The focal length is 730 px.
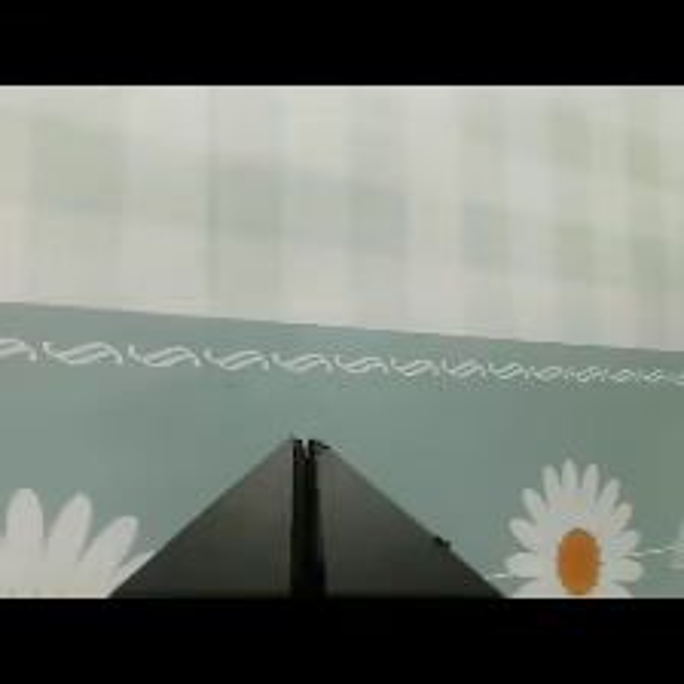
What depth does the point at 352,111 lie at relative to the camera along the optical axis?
39.0 centimetres

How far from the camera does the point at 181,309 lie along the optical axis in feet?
1.082

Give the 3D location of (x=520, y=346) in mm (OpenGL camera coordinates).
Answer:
(122, 4, -442)

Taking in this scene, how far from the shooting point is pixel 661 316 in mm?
517

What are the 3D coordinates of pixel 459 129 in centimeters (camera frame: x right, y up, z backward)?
(8.3, 13.2, -43.1)

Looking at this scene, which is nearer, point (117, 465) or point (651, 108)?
point (117, 465)

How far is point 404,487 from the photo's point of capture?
385 mm

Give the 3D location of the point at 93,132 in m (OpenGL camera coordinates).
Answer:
(-0.097, 0.095, -0.315)

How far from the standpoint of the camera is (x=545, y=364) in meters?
0.452

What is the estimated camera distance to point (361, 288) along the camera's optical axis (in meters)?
0.384

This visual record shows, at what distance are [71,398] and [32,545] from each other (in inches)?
2.33

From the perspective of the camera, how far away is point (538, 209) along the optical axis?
46.2cm

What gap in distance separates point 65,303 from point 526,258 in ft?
0.914

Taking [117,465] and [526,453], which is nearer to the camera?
[117,465]

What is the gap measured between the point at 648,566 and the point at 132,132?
41.1 cm

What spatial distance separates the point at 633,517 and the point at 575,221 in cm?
19.7

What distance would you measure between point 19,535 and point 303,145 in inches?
8.85

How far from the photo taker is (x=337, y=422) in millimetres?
368

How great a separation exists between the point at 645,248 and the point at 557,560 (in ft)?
0.751

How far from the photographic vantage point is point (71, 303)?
30.4 cm
